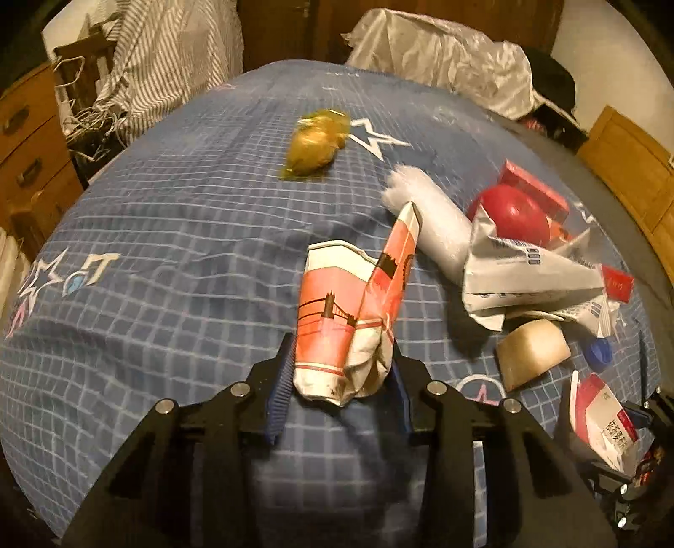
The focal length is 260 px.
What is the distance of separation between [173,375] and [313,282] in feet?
0.271

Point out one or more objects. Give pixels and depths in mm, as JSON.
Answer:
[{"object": "red apple", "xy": [514, 215], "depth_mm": 166}, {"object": "blue checked bedcover", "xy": [169, 253], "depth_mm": 144}, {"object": "crumpled orange-and-white paper carton", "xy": [341, 312], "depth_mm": 100}]

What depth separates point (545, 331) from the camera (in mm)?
114

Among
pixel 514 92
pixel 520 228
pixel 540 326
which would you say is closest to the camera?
pixel 540 326

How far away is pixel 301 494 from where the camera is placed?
8.0 centimetres

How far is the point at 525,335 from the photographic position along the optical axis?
0.118 m

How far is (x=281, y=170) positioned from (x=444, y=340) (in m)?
0.197

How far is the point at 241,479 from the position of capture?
4.2cm

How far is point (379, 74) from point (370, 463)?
45.37 inches

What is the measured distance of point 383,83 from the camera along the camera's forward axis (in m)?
0.640

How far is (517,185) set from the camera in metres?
0.310

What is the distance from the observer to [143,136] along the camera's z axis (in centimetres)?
26.0

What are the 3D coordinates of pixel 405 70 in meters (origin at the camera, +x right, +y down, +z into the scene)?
(0.358, -1.131, 1.009)

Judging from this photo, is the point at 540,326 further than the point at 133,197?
No

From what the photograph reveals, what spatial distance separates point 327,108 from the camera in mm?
370

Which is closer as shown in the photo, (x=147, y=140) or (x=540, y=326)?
(x=540, y=326)

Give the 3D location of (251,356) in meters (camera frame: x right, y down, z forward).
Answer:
(-0.041, 0.035, 0.115)

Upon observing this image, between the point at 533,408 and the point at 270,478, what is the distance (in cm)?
15.6
